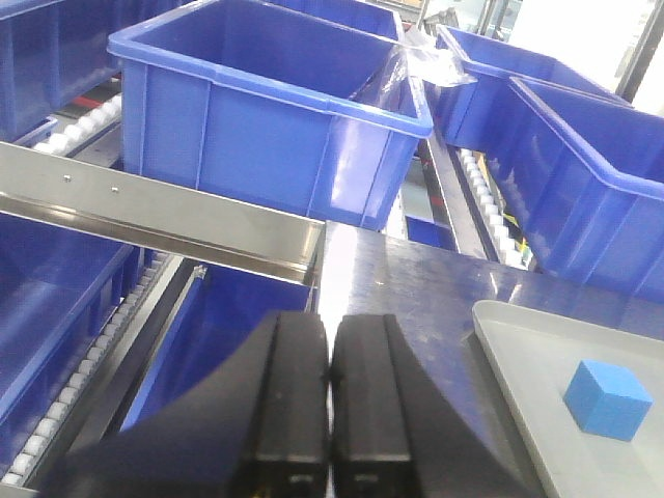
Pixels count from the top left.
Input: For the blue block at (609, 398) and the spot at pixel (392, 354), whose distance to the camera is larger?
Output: It's the blue block at (609, 398).
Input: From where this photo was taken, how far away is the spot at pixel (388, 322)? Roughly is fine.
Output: I'd estimate 111 millimetres.
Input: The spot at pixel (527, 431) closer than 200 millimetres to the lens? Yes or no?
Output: no
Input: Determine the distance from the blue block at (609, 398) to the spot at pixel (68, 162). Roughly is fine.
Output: About 567 millimetres, straight-line.
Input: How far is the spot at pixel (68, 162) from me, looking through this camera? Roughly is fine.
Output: I'd say 586 millimetres.
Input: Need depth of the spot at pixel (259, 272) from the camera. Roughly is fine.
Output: About 640 millimetres from the camera.
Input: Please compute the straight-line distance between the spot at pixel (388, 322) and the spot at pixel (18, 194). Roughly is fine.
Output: Estimated: 614 millimetres.
